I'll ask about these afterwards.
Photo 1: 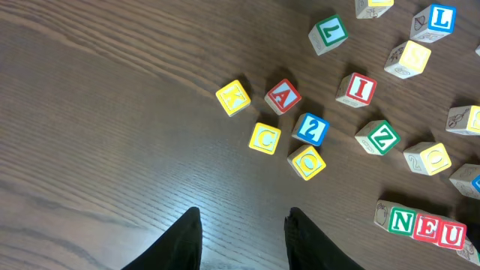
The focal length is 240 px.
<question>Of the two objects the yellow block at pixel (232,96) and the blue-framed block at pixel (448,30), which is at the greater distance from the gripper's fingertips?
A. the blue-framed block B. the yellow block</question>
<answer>A.</answer>
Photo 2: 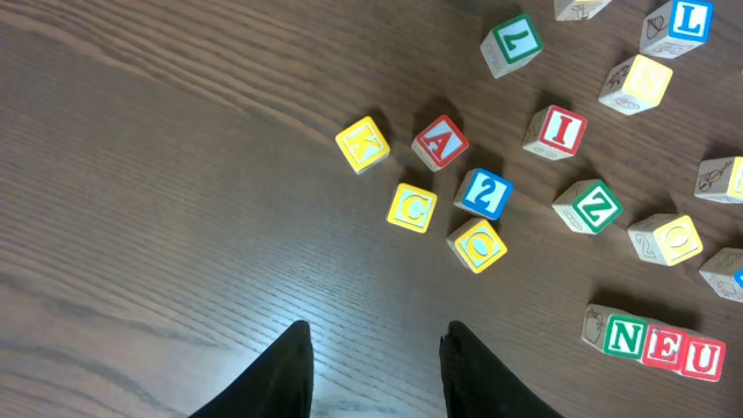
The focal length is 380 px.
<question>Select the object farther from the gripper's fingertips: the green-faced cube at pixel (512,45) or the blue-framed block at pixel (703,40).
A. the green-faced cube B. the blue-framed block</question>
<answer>B.</answer>
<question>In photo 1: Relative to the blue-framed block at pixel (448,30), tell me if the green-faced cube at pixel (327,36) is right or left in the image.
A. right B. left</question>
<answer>B.</answer>
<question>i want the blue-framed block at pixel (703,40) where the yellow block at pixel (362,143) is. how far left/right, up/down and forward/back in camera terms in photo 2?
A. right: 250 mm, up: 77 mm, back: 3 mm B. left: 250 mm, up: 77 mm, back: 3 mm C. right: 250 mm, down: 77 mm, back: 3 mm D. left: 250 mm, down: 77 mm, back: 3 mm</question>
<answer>D.</answer>
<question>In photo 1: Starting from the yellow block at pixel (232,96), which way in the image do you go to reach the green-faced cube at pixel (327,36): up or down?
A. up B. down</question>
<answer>A.</answer>
